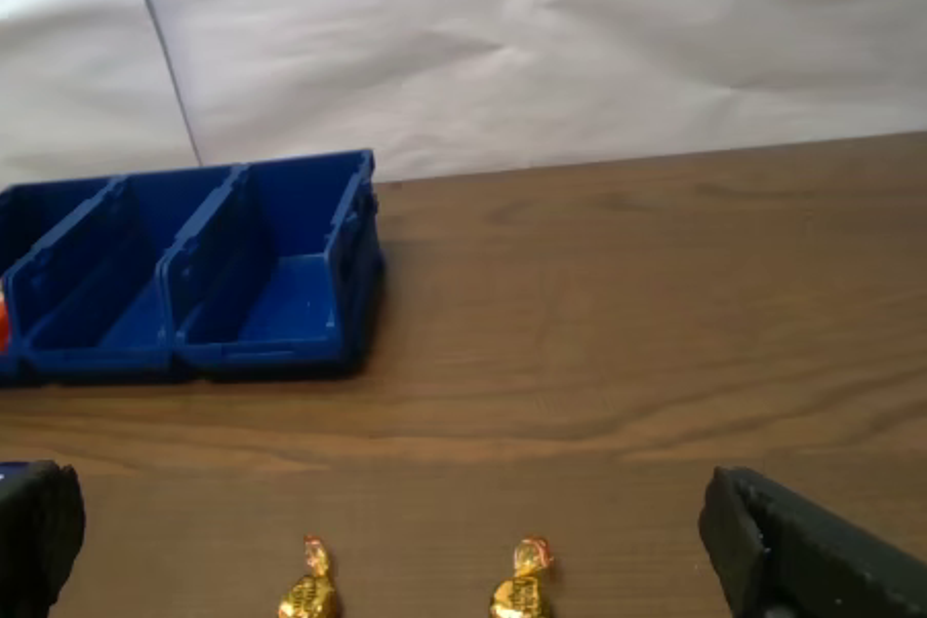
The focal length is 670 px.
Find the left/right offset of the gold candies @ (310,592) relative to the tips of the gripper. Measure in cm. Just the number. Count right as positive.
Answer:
-3.6
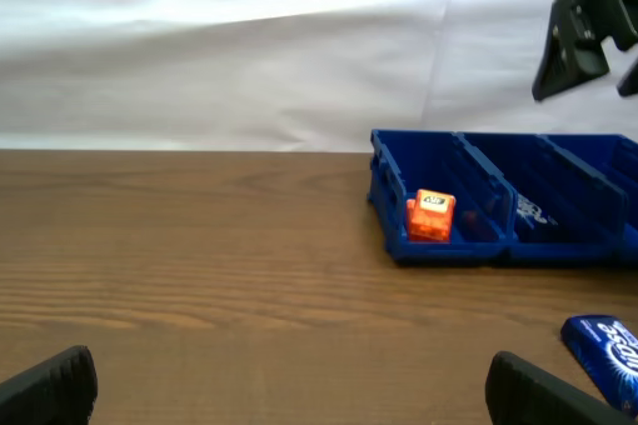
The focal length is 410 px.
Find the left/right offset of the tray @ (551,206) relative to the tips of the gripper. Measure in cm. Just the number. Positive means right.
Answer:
26.7
